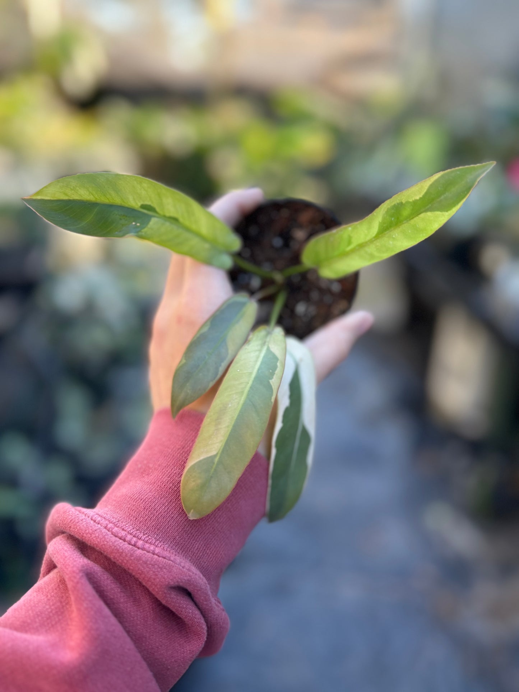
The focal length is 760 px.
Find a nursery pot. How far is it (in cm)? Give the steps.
Location: (283, 252)
Edges: (264, 203), (320, 326)
Size in pixels = √((320 − 264)² + (326 − 203)²) = 135 px
Real size ≈ 8.2 cm
Depth = focal length × real size ÷ size in pixels = 760 × 8.2 ÷ 135 = 46.2 cm
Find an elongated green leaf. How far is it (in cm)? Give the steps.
Location: (135, 214)
Edges: (26, 198), (239, 241)
Size in pixels = √((239 − 26)² + (241 − 198)²) = 217 px
Real size ≈ 9.8 cm
Depth = focal length × real size ÷ size in pixels = 760 × 9.8 ÷ 217 = 34.3 cm
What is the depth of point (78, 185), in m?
0.320
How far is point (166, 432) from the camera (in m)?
0.355
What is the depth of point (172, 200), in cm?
35.5
